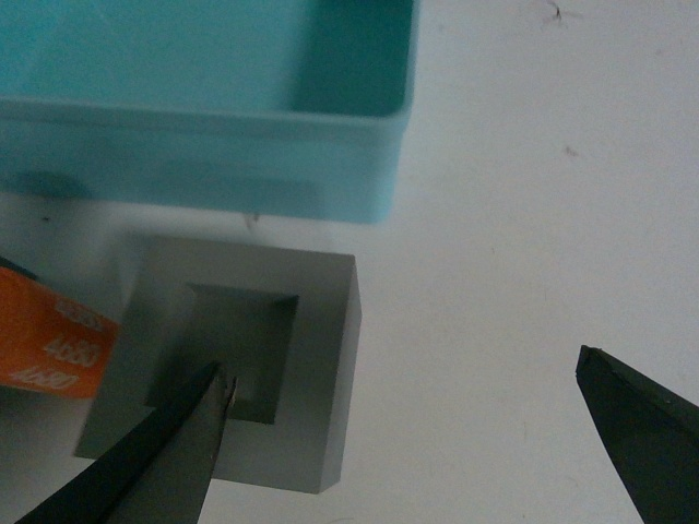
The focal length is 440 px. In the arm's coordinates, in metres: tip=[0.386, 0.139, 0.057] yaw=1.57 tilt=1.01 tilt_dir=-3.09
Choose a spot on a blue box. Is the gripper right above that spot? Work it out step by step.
Blue box: at (229, 82)
Where the gripper would land: (381, 437)
Gap right in the picture ≈ -0.114 m
Gap up in the picture ≈ 0.257 m
Picture right, in the arm's axes = (cos(yaw), sin(yaw)) = (cos(1.57), sin(1.57)) = (0.001, 1.000)
Picture up, in the arm's axes = (-sin(yaw), cos(yaw)) = (-1.000, 0.001)
Move = gap right × picture right + gap up × picture up = -0.114 × (0.001, 1.000) + 0.257 × (-1.000, 0.001) = (-0.257, -0.114) m
Target = tip + move = (0.386, 0.139) + (-0.257, -0.114) = (0.129, 0.025) m
Distance to move = √((-0.257)² + (-0.114)²) = 0.281 m
Lined up (within 0.02 m)? 0.281 ≥ 0.02, so no
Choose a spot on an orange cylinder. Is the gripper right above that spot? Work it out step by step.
Orange cylinder: at (57, 343)
Where the gripper would land: (381, 437)
Gap right in the picture ≈ -0.146 m
Gap up in the picture ≈ 0.031 m
Picture right, in the arm's axes = (cos(yaw), sin(yaw)) = (cos(1.57), sin(1.57)) = (0.001, 1.000)
Picture up, in the arm's axes = (-sin(yaw), cos(yaw)) = (-1.000, 0.001)
Move = gap right × picture right + gap up × picture up = -0.146 × (0.001, 1.000) + 0.031 × (-1.000, 0.001) = (-0.031, -0.146) m
Target = tip + move = (0.386, 0.139) + (-0.031, -0.146) = (0.355, -0.007) m
Distance to move = √((-0.031)² + (-0.146)²) = 0.149 m
Lined up (within 0.02 m)? 0.149 ≥ 0.02, so no
